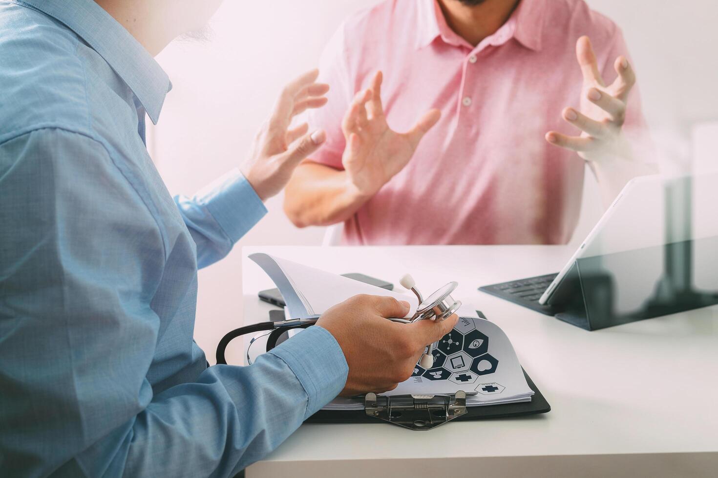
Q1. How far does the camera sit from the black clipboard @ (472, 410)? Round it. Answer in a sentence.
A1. Its depth is about 80 cm.

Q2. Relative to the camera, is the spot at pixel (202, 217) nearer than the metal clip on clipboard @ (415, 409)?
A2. nope

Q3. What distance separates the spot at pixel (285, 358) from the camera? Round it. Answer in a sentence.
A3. That's 79 cm.

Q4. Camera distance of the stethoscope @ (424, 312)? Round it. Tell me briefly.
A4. Roughly 82 cm from the viewpoint.

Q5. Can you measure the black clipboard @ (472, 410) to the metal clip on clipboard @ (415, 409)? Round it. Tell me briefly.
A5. Roughly 5 cm.

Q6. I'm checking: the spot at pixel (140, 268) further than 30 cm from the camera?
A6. yep

